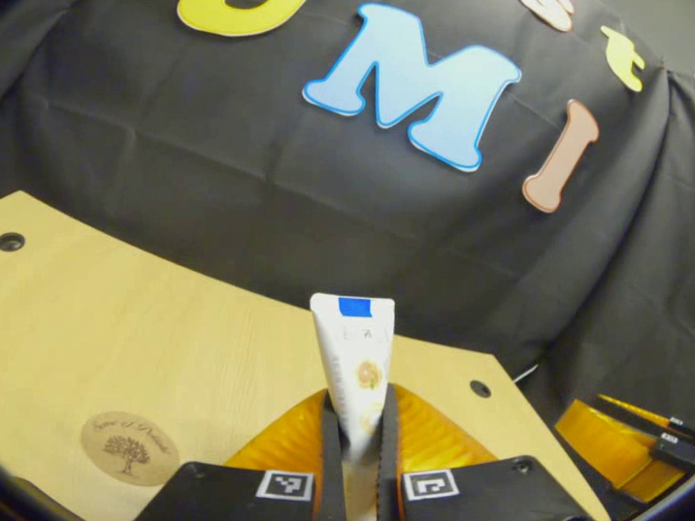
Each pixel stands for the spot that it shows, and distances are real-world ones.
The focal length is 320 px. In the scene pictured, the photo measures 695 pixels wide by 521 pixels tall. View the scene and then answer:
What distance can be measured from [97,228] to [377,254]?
0.734m

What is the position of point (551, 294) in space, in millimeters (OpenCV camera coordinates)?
(677, 135, 866)

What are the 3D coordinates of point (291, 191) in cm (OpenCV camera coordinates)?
(-12.0, -16.6, 64.1)

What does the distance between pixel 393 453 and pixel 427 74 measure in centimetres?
72.4

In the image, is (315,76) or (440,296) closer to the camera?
(315,76)

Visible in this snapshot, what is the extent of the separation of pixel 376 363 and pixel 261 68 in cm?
66.2

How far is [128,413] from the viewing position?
22.2 centimetres

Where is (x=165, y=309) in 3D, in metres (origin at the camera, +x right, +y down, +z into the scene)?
(-0.270, 0.085, 0.399)

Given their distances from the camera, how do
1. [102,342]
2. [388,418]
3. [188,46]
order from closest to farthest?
[388,418] < [102,342] < [188,46]

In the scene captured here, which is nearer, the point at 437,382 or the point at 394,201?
the point at 437,382

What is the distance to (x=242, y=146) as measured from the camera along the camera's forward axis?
1.913ft

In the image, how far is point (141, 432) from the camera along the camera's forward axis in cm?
21.2

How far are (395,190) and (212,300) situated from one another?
1.495 feet

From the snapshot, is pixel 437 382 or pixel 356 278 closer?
pixel 437 382

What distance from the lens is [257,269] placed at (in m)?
0.712

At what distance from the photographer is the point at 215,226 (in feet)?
2.146

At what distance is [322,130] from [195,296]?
43.9 cm

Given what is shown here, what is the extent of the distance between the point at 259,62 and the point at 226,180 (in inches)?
11.90

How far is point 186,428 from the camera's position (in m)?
0.250

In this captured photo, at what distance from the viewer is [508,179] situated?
0.674m

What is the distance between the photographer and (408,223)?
70.2 centimetres

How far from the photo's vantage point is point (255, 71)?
511mm

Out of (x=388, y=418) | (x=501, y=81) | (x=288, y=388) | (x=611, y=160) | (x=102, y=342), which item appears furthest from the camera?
(x=611, y=160)
